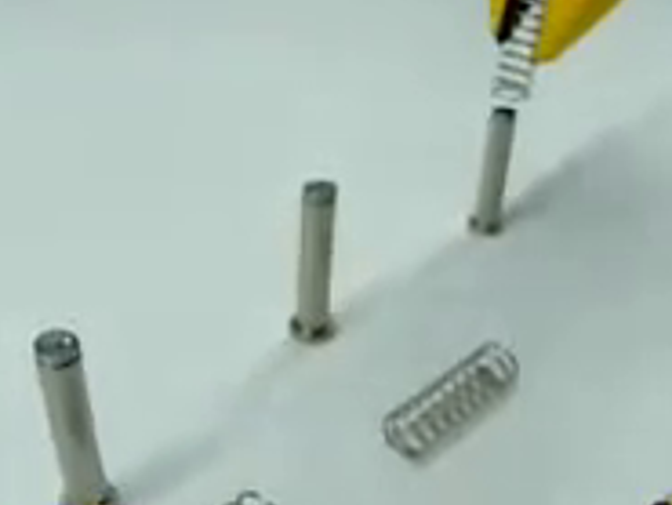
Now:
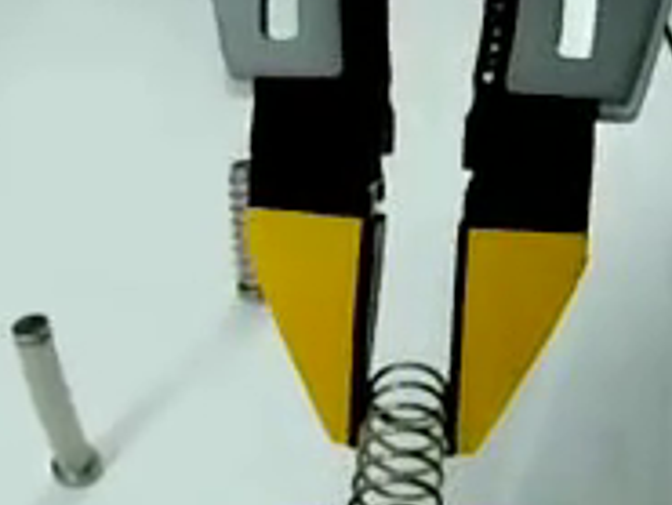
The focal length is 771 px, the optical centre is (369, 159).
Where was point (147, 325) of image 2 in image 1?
[383, 234]
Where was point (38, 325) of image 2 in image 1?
[325, 189]
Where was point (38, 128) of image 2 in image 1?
[285, 61]
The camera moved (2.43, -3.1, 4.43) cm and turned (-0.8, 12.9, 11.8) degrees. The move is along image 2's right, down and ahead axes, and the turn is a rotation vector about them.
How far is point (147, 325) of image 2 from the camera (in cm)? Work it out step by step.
Same point in image 1: (383, 234)
Lens distortion: too large to triangulate
Depth by eye ≈ 29.1 cm
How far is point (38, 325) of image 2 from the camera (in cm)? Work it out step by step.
Same point in image 1: (325, 189)
Lens distortion: too large to triangulate
Depth by eye ≈ 19.3 cm
